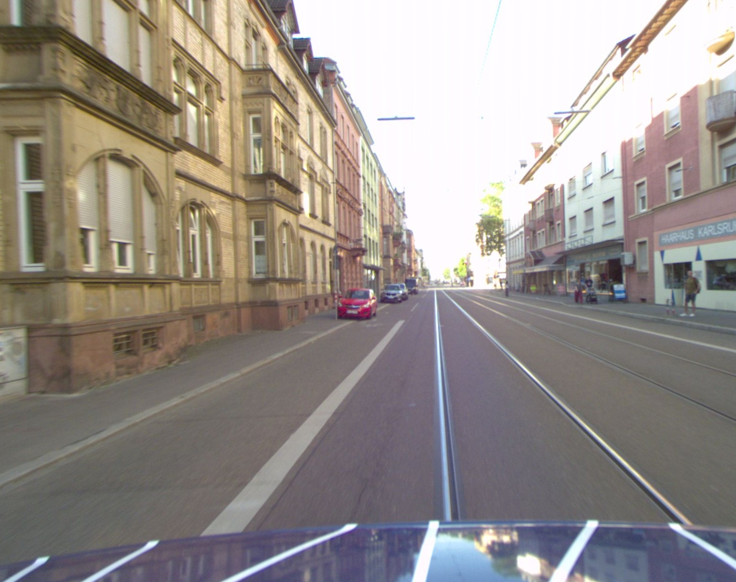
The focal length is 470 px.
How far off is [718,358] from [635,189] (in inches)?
763

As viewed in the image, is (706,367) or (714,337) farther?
(714,337)

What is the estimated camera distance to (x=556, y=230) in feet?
136

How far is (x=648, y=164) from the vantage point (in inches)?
890

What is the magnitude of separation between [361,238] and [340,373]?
34.4 meters

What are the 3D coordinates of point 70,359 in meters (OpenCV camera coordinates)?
(-4.34, 1.02, 7.75)

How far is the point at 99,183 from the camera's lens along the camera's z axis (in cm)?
877

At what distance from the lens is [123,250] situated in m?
9.64

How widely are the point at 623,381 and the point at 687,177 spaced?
16648 mm

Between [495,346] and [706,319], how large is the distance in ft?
30.6

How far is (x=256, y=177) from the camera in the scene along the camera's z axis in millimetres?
16957

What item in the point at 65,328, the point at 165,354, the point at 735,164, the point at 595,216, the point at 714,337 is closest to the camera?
the point at 65,328

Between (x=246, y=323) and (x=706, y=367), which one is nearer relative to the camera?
(x=706, y=367)

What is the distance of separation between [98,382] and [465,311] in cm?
1922

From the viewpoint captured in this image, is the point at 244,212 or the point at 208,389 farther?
the point at 244,212

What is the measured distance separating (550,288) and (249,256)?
1384 inches

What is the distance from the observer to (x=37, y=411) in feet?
24.5

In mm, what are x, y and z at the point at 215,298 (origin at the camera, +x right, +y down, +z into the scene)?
(-4496, 247, 15204)

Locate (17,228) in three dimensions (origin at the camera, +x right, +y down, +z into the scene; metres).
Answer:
(-5.33, -0.97, 8.15)

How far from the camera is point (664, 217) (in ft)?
68.3

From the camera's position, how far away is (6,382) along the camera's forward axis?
7.51 metres

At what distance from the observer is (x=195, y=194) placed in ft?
46.1

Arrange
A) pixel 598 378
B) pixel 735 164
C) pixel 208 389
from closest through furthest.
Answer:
1. pixel 598 378
2. pixel 208 389
3. pixel 735 164
